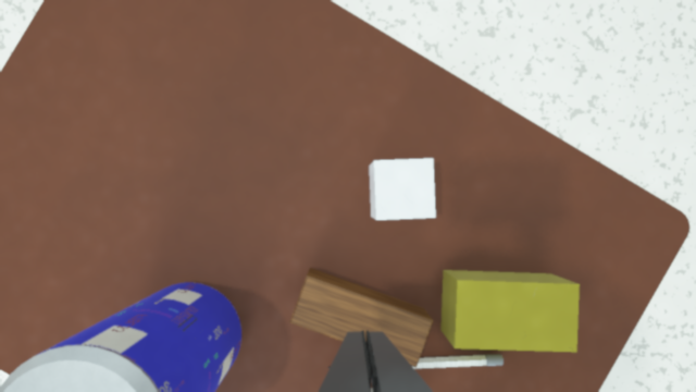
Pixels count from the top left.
**How far away from the viewer does the surface at column 152, row 118 sit? Answer in millimeters. Just the number.**
244

**Could you tell me how far apart the can at column 143, row 348 and the block at column 360, row 311 really are? Answer in millimeters. Just the number.**
121

**Tell me how far into the scene the block at column 360, row 311 sits, measured from the camera. Answer in millimeters. Just the number.**
220

